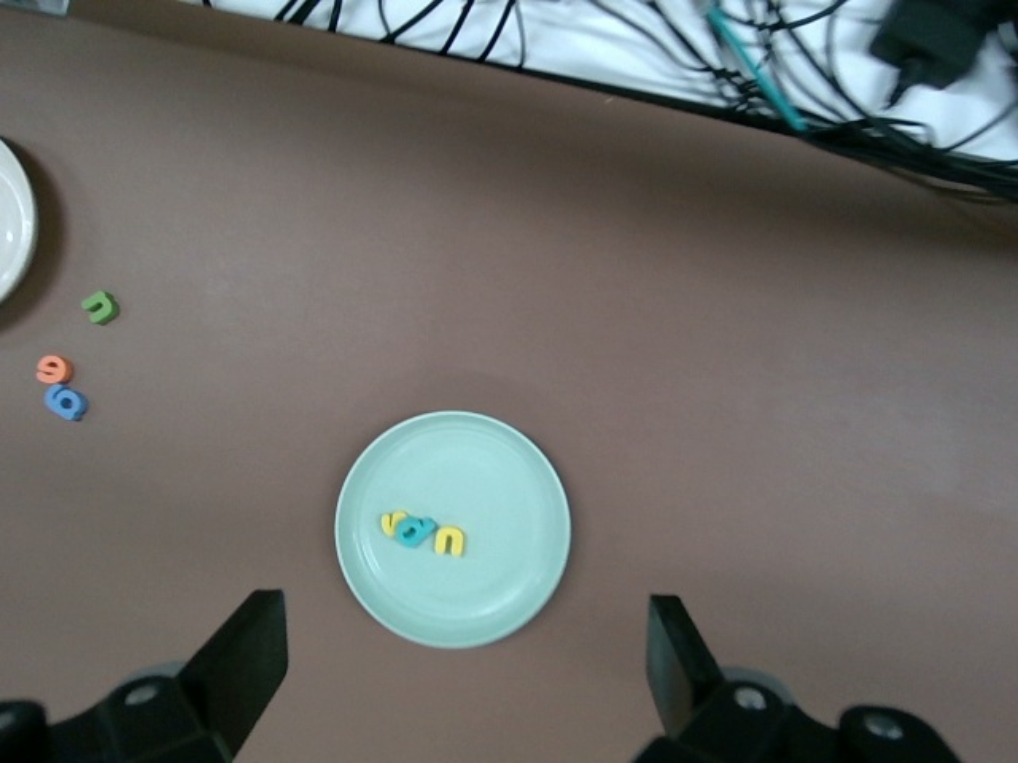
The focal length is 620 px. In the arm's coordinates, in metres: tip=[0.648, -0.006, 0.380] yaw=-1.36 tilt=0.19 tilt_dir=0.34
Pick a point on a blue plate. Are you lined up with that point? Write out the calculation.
Blue plate: pixel (454, 468)
Spot straight below the gripper: (508, 481)
Offset right in the picture ≈ -0.047 m
Offset up in the picture ≈ 0.012 m
Picture right, in the arm's axes = (cos(yaw), sin(yaw)) = (cos(-1.36), sin(-1.36)) = (0.209, -0.978)
Picture up, in the arm's axes = (-sin(yaw), cos(yaw)) = (0.978, 0.209)
Move = offset right · picture right + offset up · picture up = -0.047 · (0.209, -0.978) + 0.012 · (0.978, 0.209) = (0.002, 0.048) m
Goal = tip + move = (0.648, -0.006) + (0.002, 0.048) = (0.650, 0.042) m
Length of the move = √(0.002² + 0.048²) = 0.048 m
Lined up (within 0.02 m)? 0.048 ≥ 0.02, so no
